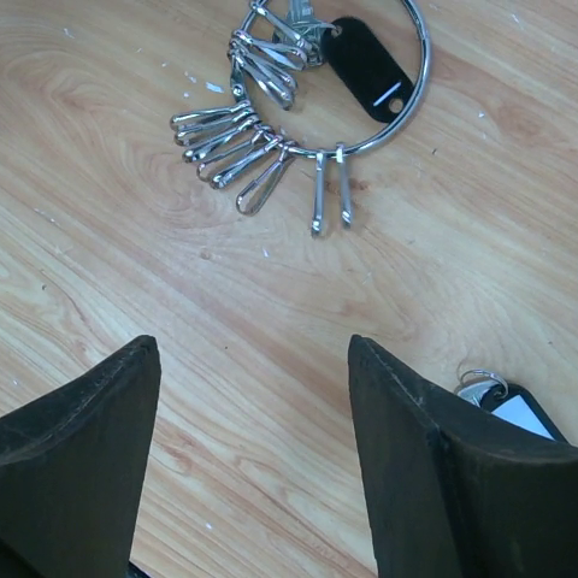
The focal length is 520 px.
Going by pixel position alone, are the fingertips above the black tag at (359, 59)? No.
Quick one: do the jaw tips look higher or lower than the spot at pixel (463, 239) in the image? The jaw tips are lower in the image.
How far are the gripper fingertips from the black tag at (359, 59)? Distance is 13.9 centimeters.
